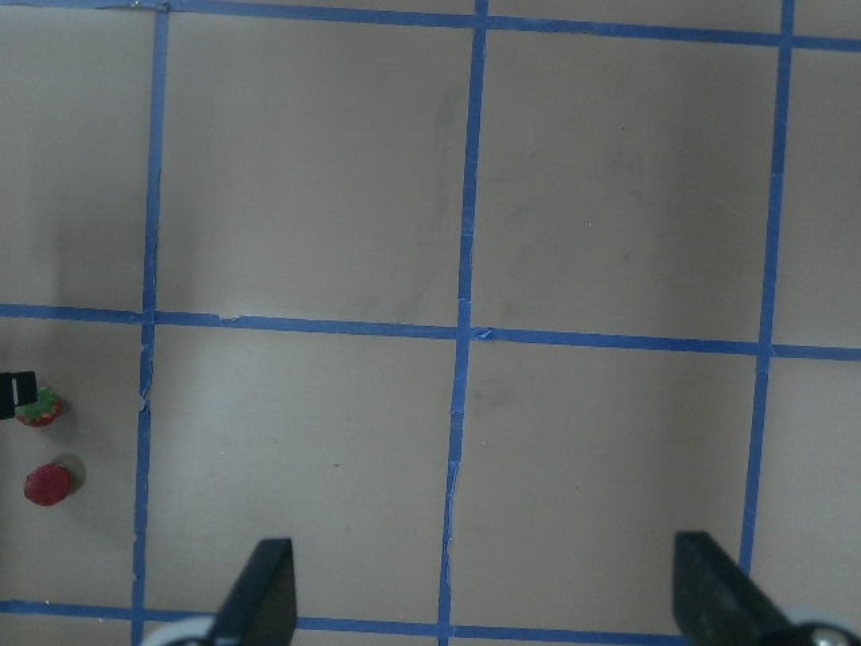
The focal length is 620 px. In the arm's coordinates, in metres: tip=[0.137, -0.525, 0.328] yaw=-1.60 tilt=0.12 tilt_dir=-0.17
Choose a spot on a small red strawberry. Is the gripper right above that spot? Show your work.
Small red strawberry: at (43, 411)
Where the gripper would land: (446, 404)
Offset right in the image ≈ -0.301 m
Offset up in the image ≈ 0.004 m
Image right, in the arm's axes = (cos(yaw), sin(yaw)) = (cos(-1.60), sin(-1.60)) = (-0.029, -1.000)
Image up, in the arm's axes = (-sin(yaw), cos(yaw)) = (1.000, -0.029)
Move = offset right × image right + offset up × image up = -0.301 × (-0.029, -1.000) + 0.004 × (1.000, -0.029) = (0.013, 0.301) m
Target = tip + move = (0.137, -0.525) + (0.013, 0.301) = (0.150, -0.224) m
Length of the move = √(0.013² + 0.301²) = 0.301 m
Lined up (within 0.02 m)? 0.301 ≥ 0.02, so no
